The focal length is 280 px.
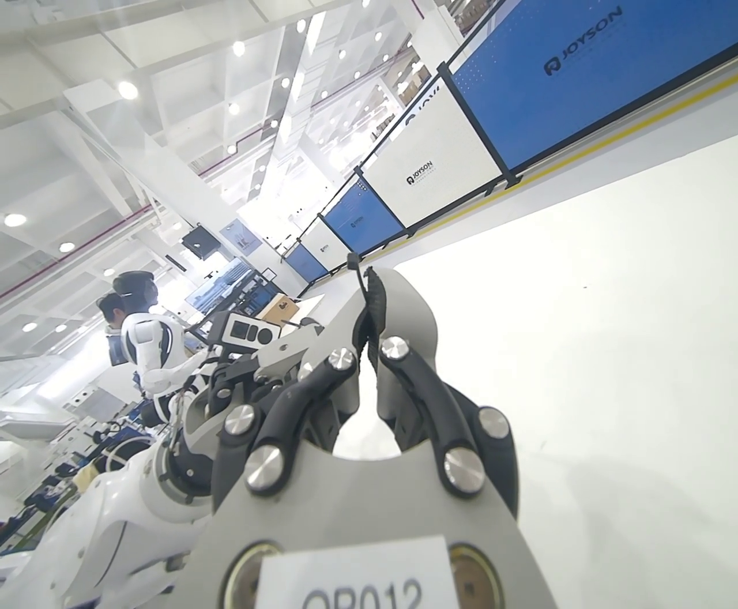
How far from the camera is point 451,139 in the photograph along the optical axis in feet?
7.472

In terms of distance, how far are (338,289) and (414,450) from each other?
3848 mm

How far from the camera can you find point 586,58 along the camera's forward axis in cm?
155.4

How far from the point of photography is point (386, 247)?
12.304 feet

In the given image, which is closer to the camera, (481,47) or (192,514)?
(192,514)

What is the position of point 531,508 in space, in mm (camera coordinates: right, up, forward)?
(114, -155, 186)

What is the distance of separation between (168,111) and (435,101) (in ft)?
13.540

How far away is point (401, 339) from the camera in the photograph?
89 mm

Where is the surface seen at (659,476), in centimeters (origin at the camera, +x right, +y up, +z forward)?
(17.3, -11.1, 15.6)

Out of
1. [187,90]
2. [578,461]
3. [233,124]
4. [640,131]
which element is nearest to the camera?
[578,461]

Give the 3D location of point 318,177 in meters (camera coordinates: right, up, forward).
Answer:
(-1.260, 2.695, 6.059)

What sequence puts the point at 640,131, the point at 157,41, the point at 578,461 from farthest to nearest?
the point at 157,41 → the point at 640,131 → the point at 578,461

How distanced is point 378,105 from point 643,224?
6818 millimetres

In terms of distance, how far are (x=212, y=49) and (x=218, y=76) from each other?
49.1cm

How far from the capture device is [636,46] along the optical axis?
1422 millimetres

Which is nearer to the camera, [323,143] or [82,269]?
[82,269]

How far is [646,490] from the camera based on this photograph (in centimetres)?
15.6

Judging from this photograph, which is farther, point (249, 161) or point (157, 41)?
point (249, 161)

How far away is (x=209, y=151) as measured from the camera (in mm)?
4627

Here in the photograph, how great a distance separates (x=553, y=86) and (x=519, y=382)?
90.61 inches

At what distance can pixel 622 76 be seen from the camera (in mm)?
1532

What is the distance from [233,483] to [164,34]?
5.268 m

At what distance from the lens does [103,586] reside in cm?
19.0
